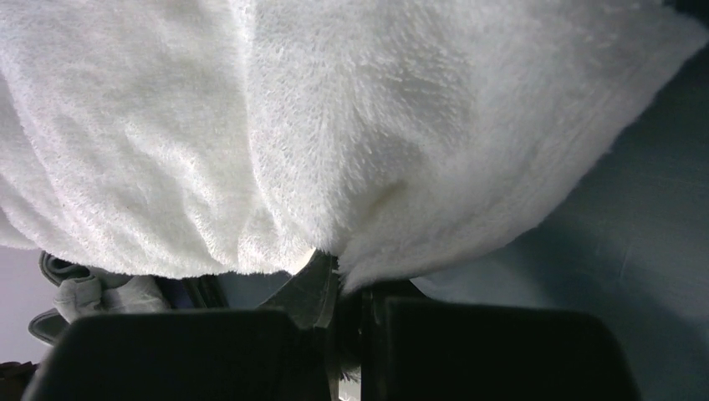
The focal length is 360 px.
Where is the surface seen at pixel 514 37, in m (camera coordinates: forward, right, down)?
(0.102, 0.047, -0.046)

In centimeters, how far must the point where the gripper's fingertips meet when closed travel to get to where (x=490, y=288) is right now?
8.9

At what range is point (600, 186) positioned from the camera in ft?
0.426

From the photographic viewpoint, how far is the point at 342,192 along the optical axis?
0.119 meters

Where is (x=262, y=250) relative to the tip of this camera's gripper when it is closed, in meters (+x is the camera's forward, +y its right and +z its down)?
(0.039, -0.040, 0.009)

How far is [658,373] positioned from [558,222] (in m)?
0.069

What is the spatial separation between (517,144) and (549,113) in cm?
1.2

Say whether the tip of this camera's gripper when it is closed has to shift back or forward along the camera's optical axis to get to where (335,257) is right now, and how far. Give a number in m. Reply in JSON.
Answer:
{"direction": "back", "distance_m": 0.036}

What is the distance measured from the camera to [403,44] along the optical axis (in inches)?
4.37

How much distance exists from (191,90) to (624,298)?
0.686 feet

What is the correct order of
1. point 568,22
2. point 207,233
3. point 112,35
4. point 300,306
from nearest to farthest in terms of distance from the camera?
1. point 300,306
2. point 568,22
3. point 112,35
4. point 207,233

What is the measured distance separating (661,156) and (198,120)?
19.0 cm

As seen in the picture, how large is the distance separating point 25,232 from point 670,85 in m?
0.335

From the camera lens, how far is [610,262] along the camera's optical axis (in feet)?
0.455

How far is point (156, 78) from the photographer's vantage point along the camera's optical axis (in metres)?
0.170

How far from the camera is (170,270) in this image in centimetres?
22.2

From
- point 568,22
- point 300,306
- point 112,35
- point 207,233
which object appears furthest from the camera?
point 207,233

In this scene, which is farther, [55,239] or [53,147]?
[55,239]

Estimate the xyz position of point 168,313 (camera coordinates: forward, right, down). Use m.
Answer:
(0.034, -0.017, 0.011)

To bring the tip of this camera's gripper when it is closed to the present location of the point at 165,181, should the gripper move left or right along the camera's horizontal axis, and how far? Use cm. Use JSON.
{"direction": "left", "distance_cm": 9.5}

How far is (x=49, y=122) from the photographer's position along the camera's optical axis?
179 millimetres

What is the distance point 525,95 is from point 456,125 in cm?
2.1

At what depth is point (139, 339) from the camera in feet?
0.106

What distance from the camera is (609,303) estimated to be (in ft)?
0.474

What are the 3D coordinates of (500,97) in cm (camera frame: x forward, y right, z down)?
(10.6, 4.4, -3.0)

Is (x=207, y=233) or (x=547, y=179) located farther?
(x=207, y=233)
